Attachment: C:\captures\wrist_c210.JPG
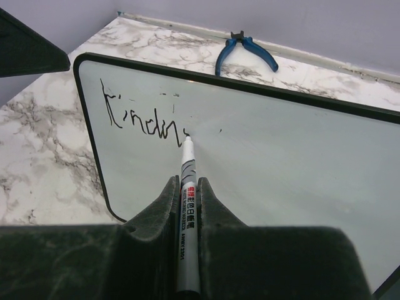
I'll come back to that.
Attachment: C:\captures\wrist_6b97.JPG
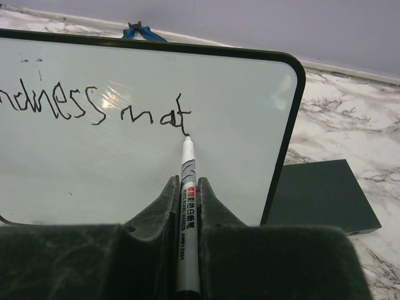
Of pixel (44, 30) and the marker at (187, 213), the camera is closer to the marker at (187, 213).
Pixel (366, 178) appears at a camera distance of 358 millimetres.
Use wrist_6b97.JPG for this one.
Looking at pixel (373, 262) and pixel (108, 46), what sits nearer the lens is pixel (108, 46).
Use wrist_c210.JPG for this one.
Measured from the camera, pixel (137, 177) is 261 millimetres away.
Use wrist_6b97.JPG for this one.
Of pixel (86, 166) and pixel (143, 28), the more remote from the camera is pixel (143, 28).
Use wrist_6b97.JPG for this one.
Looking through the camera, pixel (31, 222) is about 275 millimetres away.
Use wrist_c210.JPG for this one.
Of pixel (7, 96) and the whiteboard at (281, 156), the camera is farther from pixel (7, 96).
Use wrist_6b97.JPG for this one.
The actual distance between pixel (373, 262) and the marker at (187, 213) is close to 302 millimetres.
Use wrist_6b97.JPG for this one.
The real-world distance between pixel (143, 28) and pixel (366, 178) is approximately 505 millimetres.
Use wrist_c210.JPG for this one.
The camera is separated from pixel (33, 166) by 403 millimetres.
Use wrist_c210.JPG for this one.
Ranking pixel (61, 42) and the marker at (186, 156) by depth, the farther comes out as pixel (61, 42).
